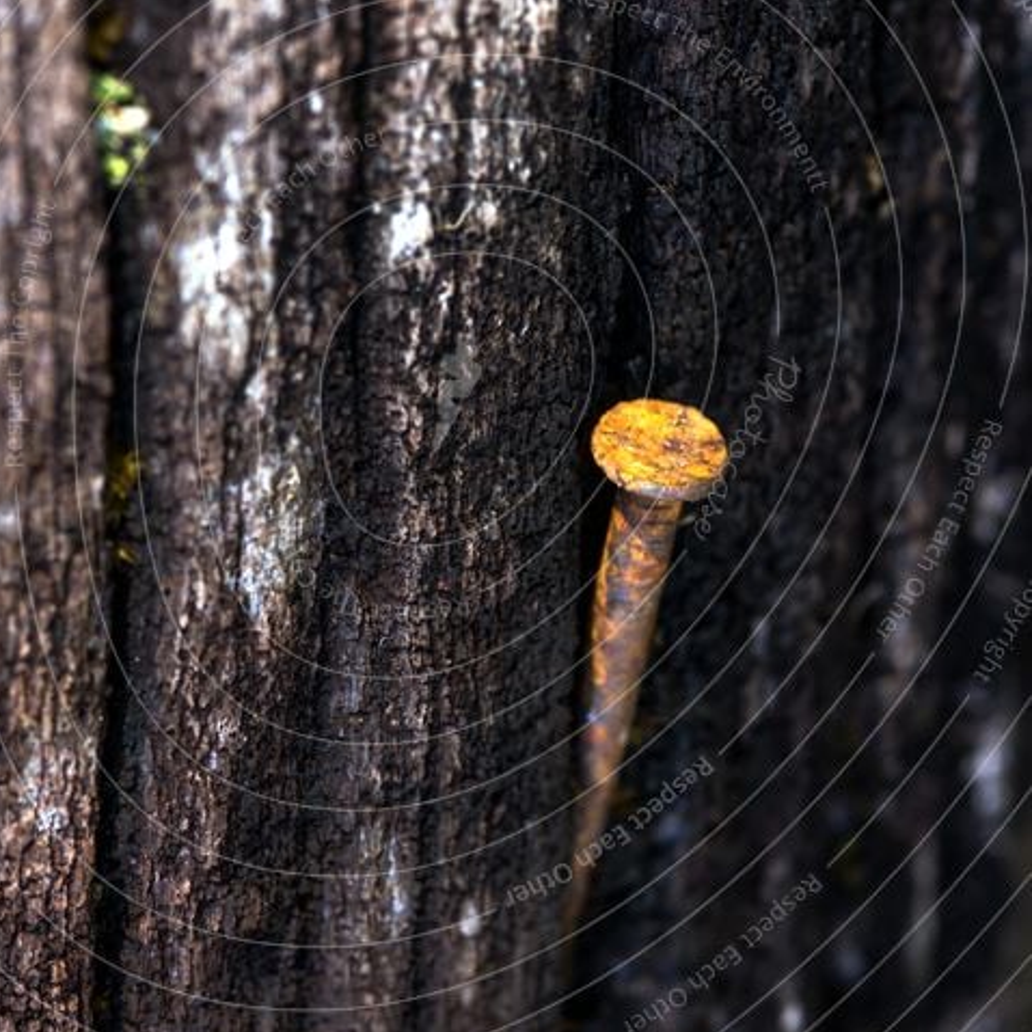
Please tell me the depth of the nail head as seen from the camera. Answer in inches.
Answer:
3.3
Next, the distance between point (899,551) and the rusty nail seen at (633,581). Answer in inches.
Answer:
0.7
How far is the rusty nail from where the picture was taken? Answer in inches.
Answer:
3.4
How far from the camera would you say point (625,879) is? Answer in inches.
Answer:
3.7
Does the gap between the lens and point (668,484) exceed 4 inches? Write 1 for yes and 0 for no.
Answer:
0
